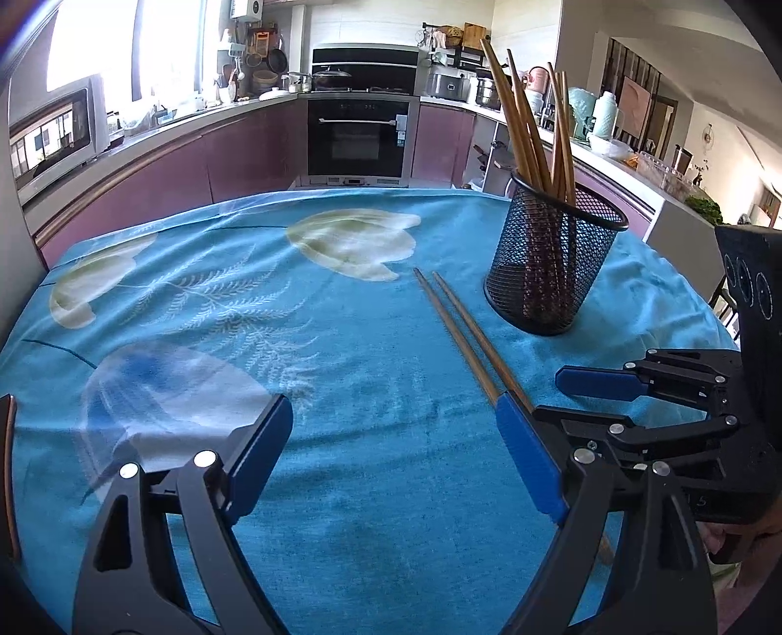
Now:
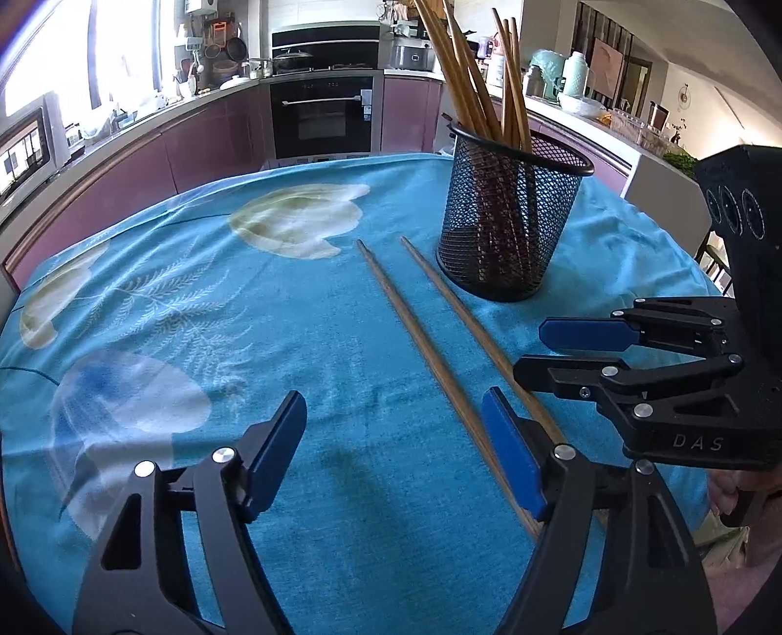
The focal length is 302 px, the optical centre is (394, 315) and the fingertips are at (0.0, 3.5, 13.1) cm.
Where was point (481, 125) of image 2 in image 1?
[536, 176]
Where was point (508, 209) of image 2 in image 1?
[553, 254]
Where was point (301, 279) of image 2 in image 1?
[364, 298]
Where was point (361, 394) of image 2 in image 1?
[423, 406]
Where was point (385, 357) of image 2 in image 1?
[443, 376]
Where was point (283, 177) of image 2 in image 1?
[338, 198]
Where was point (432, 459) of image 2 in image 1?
[483, 465]
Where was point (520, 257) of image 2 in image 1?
[559, 296]
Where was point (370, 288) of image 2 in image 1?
[428, 314]
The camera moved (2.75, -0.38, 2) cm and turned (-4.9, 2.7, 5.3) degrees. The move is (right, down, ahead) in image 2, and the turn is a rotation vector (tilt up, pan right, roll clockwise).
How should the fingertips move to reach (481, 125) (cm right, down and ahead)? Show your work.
Match in image 1: (536, 176)
Lens distortion: too large to triangulate
Depth by eye ≈ 15.2 cm
Right of the camera ≈ 5.3 cm
Down from the camera ≈ -11.6 cm
From the fingertips = (right, down, depth) - fingertips = (5.3, -11.6, 15.2) - (0.0, 3.5, 13.1) = (5.3, -15.1, 2.1) cm
Would the fingertips close on that exact spot? no
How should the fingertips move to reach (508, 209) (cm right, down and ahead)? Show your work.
Match in image 1: (553, 254)
Lens distortion: too large to triangulate
Depth by eye ≈ 14.8 cm
Right of the camera ≈ 6.2 cm
Down from the camera ≈ -5.7 cm
From the fingertips = (right, down, depth) - fingertips = (6.2, -5.7, 14.8) - (0.0, 3.5, 13.1) = (6.2, -9.2, 1.7) cm
Would the fingertips close on that exact spot? no
